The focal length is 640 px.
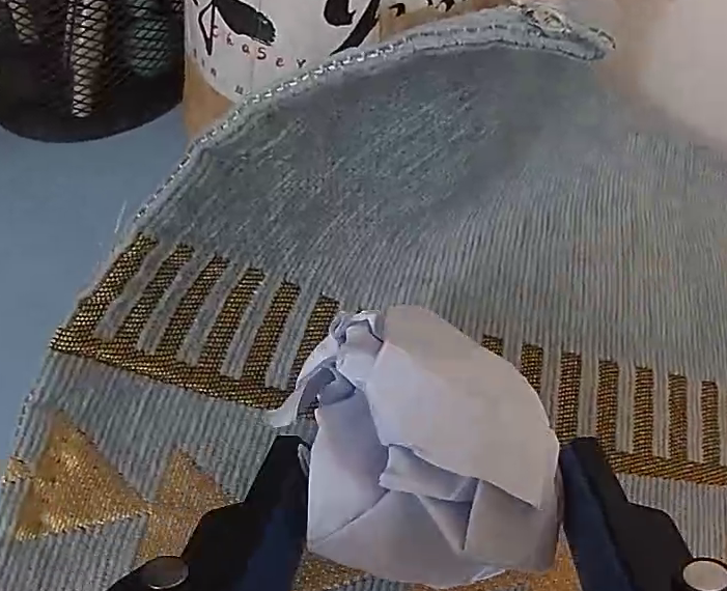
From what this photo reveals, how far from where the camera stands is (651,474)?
140 millimetres

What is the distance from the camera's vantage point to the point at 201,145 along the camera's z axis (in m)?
0.108

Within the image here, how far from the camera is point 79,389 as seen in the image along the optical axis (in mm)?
121

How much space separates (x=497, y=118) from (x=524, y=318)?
0.171 feet

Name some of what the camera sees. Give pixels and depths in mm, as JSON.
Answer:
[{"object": "patterned mat", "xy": [543, 241], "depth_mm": 174}]

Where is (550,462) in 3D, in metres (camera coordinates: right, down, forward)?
(0.032, 0.030, 0.106)

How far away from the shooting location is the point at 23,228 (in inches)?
6.24

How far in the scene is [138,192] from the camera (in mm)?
171

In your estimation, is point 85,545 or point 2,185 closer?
point 85,545

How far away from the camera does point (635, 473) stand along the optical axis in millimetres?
139

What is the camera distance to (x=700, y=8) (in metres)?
0.178

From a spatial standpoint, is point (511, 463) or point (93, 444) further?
point (93, 444)

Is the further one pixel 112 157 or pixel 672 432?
pixel 112 157

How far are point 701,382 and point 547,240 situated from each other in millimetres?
60

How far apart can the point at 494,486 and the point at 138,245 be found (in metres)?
0.077

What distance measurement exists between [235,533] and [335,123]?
0.073 m

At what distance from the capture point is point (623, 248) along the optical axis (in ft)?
0.584

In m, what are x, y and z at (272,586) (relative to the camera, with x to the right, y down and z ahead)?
(-0.014, 0.042, 0.086)
